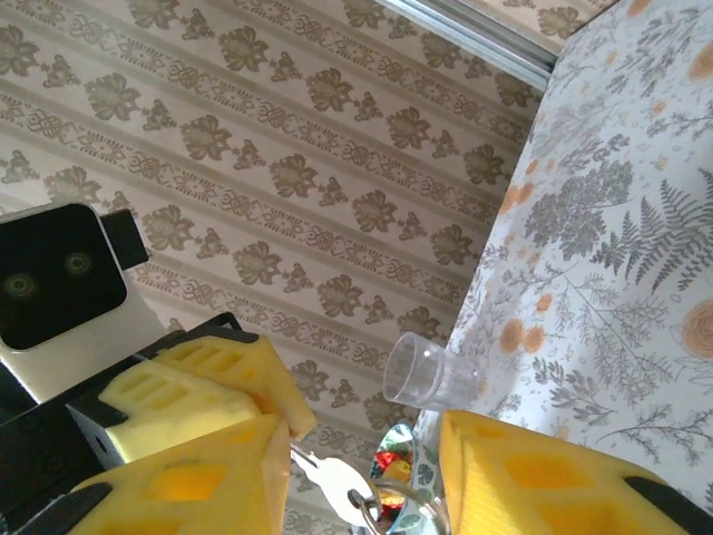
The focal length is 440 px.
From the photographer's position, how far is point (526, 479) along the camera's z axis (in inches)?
2.87

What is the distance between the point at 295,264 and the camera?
2.170ft

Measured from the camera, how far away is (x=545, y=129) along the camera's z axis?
58.7 centimetres

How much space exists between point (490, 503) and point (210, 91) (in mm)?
680

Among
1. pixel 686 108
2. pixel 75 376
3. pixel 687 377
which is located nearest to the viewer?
pixel 75 376

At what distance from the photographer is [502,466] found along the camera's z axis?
6.8 centimetres

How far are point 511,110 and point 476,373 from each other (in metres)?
0.447

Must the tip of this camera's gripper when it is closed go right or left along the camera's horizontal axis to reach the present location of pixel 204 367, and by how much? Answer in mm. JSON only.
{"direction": "left", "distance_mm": 48}

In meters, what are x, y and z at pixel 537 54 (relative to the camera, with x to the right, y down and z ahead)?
(0.281, -0.337, 0.682)

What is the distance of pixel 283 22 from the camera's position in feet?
2.112

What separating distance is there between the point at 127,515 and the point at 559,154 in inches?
22.47

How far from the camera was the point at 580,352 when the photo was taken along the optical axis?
14.58 inches

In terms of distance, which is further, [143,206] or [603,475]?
[143,206]

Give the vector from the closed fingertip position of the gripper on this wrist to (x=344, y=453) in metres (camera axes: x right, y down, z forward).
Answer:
(-0.025, 0.259, 0.593)

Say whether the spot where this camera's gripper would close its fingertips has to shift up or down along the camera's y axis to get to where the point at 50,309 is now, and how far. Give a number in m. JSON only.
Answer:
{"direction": "up", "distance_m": 0.021}

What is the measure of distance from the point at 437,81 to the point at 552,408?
522mm

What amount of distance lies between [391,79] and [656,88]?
37.6 centimetres

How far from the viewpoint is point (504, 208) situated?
61.1 centimetres

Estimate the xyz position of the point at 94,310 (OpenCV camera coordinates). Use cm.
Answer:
(-9.6, 1.6, 15.7)

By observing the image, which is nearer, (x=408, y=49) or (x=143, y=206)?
(x=143, y=206)

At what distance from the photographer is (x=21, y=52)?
0.586 metres

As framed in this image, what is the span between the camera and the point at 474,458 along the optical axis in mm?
69

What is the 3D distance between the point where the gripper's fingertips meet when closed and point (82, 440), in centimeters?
10.5

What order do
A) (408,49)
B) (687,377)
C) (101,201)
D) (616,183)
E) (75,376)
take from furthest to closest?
(408,49) → (101,201) → (616,183) → (687,377) → (75,376)

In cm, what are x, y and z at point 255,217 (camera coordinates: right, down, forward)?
(-15.5, -7.3, 64.8)

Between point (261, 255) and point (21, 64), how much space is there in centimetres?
41.2
